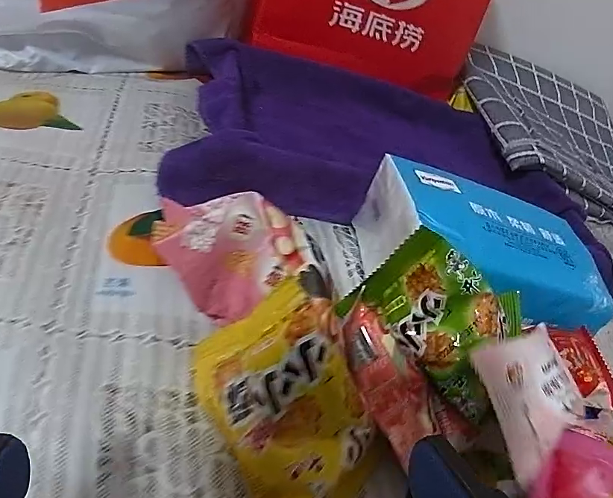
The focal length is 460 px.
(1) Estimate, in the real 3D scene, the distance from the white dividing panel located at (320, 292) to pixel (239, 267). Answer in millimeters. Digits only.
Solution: can't see any white dividing panel
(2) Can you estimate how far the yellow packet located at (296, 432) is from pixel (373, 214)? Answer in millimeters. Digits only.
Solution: 151
